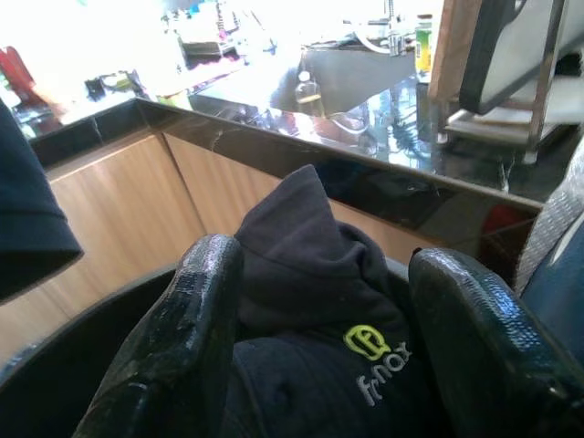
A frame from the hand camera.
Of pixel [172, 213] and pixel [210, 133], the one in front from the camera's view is pixel [210, 133].
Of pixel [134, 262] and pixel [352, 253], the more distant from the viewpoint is pixel [134, 262].
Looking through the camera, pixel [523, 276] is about 13.8 inches away.
